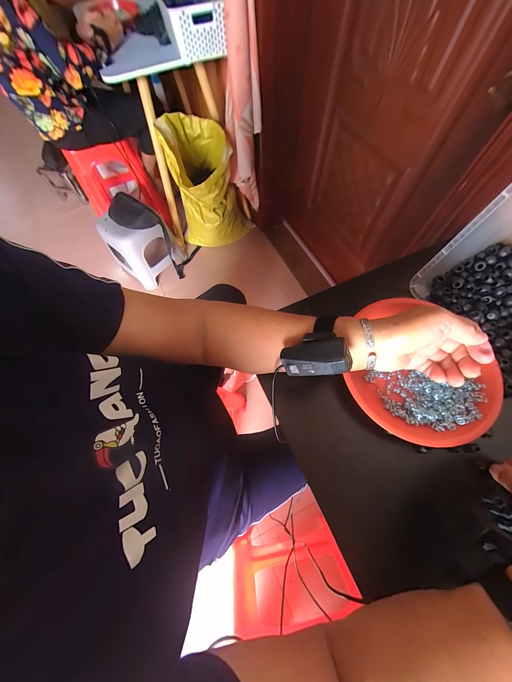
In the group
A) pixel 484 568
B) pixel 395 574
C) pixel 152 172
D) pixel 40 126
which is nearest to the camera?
pixel 484 568

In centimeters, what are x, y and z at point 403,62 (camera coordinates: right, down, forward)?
(36.4, -69.2, 57.4)

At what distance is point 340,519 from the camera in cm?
30.2

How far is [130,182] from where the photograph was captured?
1464 millimetres

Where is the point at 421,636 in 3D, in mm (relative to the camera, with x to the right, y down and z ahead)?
(132, 238, 185)

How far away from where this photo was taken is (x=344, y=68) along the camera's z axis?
719 millimetres

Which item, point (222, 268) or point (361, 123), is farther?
point (222, 268)

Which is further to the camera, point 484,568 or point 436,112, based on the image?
point 436,112

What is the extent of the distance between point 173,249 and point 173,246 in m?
0.020

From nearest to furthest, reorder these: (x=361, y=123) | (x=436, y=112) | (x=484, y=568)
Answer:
(x=484, y=568) < (x=436, y=112) < (x=361, y=123)

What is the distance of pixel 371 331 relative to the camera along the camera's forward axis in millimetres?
240

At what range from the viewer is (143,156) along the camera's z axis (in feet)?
3.883

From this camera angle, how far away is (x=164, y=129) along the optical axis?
0.843 metres

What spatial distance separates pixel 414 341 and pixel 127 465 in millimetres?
292

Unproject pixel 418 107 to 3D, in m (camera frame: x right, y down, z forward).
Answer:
(0.409, -0.594, 0.586)

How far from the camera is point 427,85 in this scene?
1.808 feet

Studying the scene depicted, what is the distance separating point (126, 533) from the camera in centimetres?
17.4

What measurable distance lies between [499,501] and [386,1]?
1.007m

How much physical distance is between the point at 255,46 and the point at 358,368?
1055 mm

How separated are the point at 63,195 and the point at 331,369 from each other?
206.6 centimetres

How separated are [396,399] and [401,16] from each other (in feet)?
2.820

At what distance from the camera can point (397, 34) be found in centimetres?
54.9

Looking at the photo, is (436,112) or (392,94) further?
(392,94)
